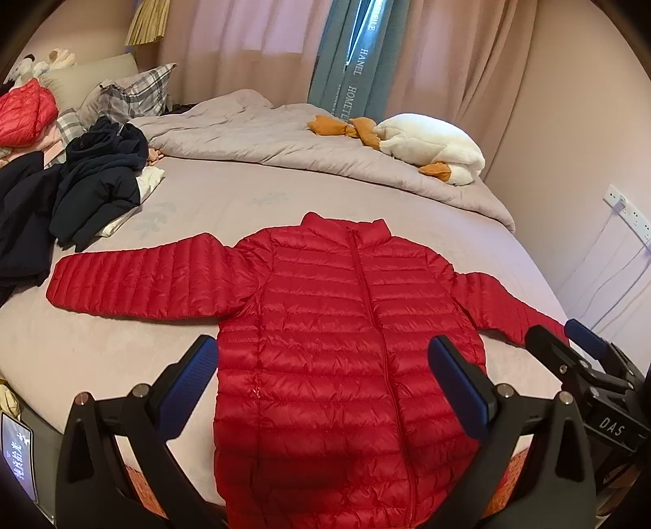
Question: checking depth order, the surface at (351, 125) or the surface at (357, 187) nearer the camera?
Answer: the surface at (357, 187)

Question: Is the surface at (352, 207) nearer to the camera than the bed at pixel (122, 366), or the other way round?
Answer: the bed at pixel (122, 366)

Question: If you stretched a string from the bed at pixel (122, 366) straight to the surface at (291, 323), how long would it be, in millimetres?
Answer: about 252 millimeters

